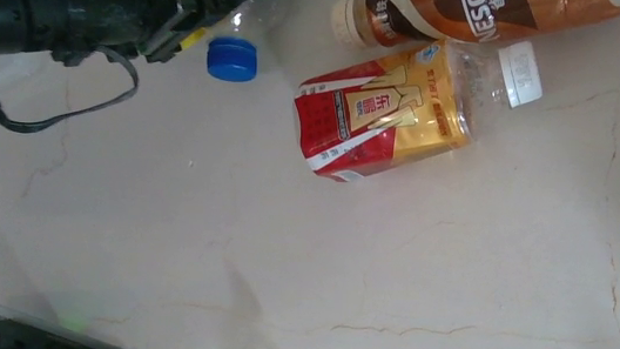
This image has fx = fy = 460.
Which is wider in real life, the bottle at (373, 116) or the blue cap at (233, 56)?
A) the blue cap
B) the bottle
B
If the robot picked up the bottle, which way would it have to carry it in the image to reach the blue cap at (233, 56), down or up?
A) up
B) down
A
The blue cap at (233, 56) is where the bottle has to end up. Which way does it move, left or right?
A) left
B) right
A
